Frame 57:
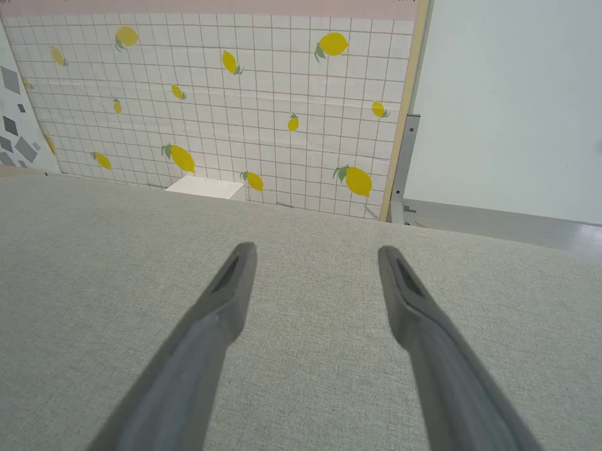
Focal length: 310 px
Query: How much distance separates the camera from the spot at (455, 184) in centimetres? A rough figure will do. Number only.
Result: 104
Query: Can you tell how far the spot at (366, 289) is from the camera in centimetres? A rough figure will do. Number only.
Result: 32
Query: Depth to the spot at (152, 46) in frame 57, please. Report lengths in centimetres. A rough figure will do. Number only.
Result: 86
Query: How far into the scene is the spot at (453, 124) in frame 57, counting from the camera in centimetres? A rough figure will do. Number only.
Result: 94
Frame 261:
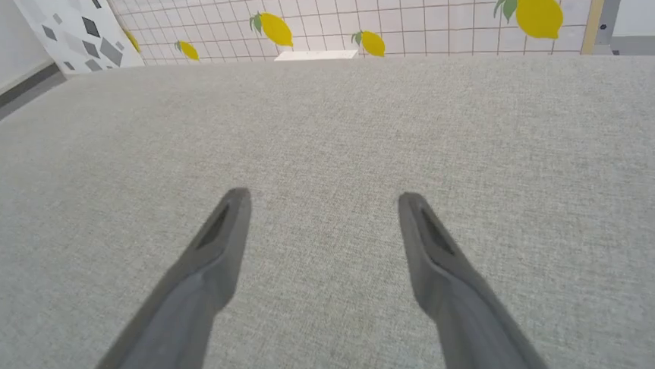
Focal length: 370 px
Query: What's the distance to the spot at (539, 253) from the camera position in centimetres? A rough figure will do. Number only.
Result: 17
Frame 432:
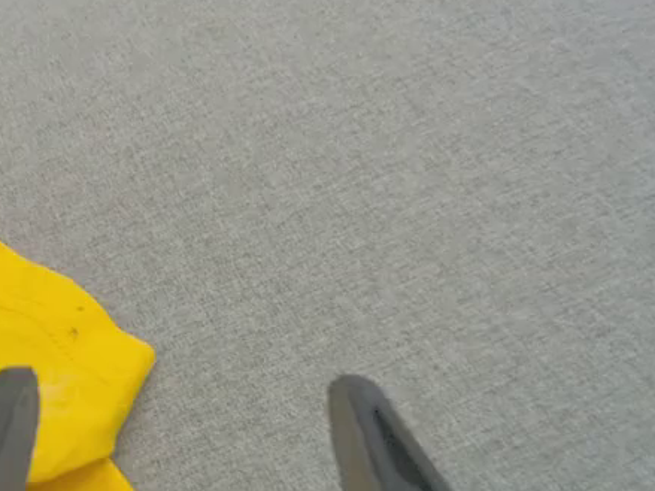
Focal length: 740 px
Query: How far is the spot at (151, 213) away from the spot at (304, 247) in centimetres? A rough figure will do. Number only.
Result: 5
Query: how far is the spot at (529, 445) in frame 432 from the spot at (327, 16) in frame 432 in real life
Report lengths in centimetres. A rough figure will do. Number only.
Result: 18
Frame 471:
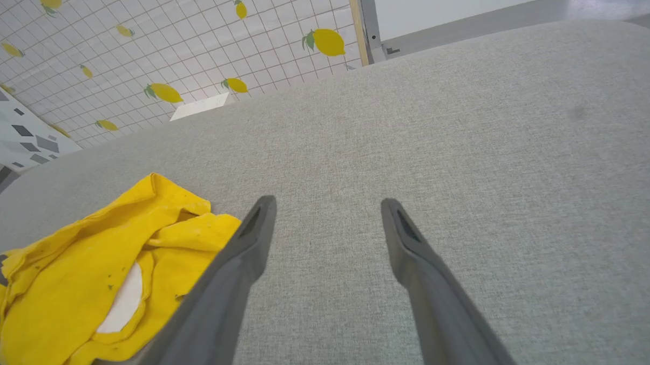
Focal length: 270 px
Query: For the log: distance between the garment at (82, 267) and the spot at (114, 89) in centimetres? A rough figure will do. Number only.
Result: 95
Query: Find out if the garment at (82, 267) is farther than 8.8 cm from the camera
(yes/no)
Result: Yes.
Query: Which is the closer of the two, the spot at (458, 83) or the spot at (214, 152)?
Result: spot at (458, 83)
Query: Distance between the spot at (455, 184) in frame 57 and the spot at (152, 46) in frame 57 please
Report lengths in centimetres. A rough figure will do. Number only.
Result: 103
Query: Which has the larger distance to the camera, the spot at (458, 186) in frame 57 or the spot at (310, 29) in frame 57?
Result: spot at (458, 186) in frame 57
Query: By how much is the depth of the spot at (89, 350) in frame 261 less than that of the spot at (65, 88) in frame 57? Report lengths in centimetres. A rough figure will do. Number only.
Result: 83
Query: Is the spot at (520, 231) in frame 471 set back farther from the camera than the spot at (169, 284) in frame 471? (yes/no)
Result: No.
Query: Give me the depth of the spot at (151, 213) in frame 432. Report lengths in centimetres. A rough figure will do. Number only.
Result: 22
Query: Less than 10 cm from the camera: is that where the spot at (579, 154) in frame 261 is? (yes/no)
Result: No.
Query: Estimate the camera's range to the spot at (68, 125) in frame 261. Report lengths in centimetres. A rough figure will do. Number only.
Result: 37
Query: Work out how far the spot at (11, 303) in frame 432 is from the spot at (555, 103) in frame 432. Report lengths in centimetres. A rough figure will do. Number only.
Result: 17
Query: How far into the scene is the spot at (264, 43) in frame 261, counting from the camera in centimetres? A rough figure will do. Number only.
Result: 98
